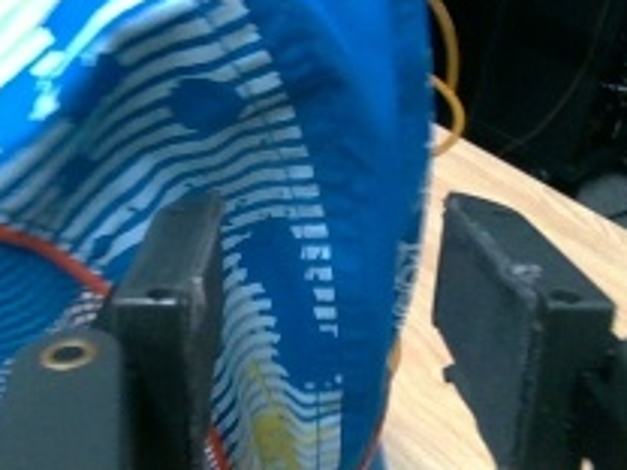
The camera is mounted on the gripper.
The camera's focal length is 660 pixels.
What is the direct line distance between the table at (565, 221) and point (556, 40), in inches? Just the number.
42.1
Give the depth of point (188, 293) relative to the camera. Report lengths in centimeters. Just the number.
6.9
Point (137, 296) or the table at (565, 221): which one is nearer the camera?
point (137, 296)
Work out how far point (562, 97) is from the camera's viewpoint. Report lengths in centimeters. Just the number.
160.6
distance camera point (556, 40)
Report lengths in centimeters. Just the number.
154.9
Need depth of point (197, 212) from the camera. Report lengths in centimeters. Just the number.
9.6
